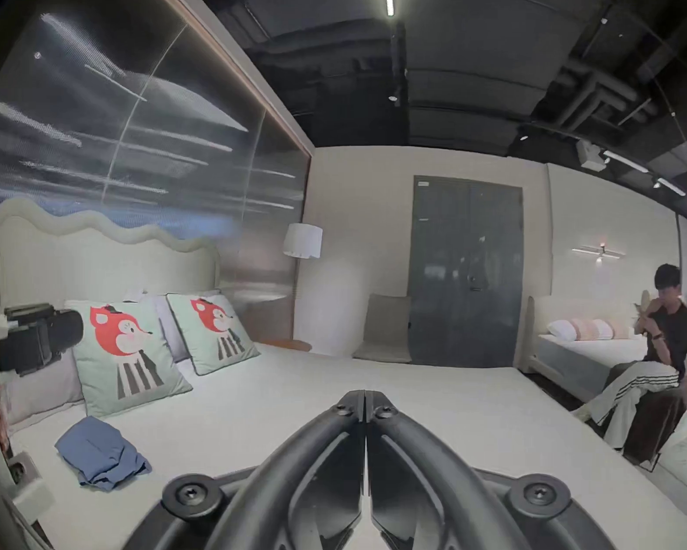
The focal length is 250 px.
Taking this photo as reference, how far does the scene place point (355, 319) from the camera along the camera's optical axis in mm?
2924

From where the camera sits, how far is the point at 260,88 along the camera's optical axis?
182.7 cm

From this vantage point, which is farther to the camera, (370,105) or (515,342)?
(370,105)

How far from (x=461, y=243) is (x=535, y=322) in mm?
1302

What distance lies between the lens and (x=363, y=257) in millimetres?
2961

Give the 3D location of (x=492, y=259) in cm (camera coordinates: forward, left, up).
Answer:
(261.9, -177.1, 20.0)

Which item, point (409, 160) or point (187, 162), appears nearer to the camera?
point (187, 162)

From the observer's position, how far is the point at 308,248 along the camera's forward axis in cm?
236.7

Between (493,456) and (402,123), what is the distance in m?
3.595

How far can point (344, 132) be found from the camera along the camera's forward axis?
123.54 inches

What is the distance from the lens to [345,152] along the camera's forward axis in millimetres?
3115

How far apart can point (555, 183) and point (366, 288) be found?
9.826 ft

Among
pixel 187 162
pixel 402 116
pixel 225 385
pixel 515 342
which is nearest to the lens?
pixel 225 385

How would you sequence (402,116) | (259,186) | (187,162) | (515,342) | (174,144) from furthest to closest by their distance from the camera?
(402,116), (515,342), (259,186), (187,162), (174,144)

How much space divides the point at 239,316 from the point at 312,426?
219.4 centimetres

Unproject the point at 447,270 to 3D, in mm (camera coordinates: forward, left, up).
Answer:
(2739, -1215, 63)

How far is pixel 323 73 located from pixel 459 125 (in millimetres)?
1997

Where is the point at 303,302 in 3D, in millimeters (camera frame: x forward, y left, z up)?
(3065, 504, -334)

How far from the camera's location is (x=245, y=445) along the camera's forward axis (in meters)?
0.511

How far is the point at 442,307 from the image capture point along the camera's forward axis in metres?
2.730

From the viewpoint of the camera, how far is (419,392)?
90.5 centimetres

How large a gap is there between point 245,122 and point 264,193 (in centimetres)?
72.4

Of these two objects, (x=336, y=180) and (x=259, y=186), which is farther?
(x=336, y=180)
